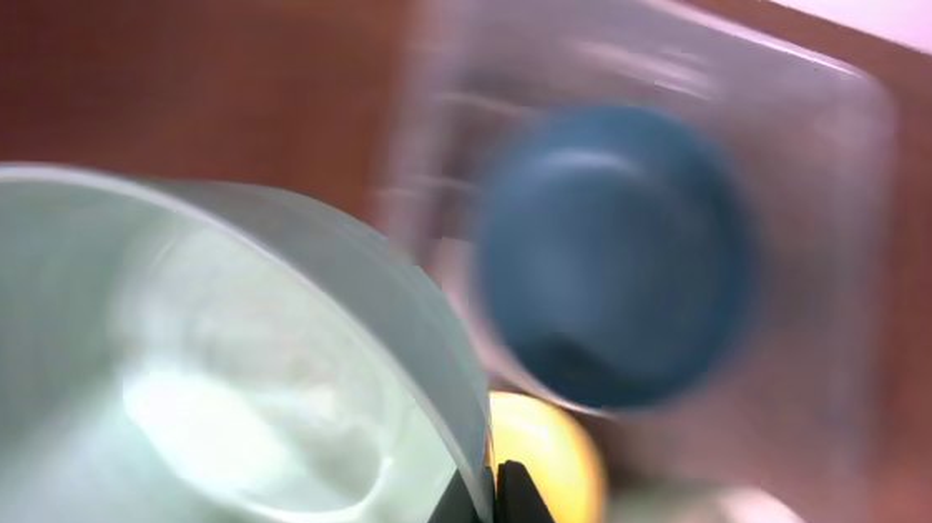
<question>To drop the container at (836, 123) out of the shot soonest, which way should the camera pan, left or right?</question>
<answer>left</answer>
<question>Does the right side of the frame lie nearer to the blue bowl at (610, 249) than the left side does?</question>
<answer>yes</answer>
